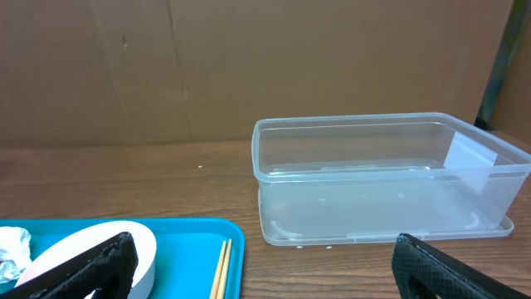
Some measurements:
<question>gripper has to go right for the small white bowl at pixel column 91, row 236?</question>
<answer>no</answer>
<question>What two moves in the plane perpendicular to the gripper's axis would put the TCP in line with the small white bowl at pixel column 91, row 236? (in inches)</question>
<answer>left: 7.5 inches; down: 5.5 inches</answer>
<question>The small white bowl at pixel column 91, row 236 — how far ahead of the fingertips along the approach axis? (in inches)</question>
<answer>6.1 inches</answer>
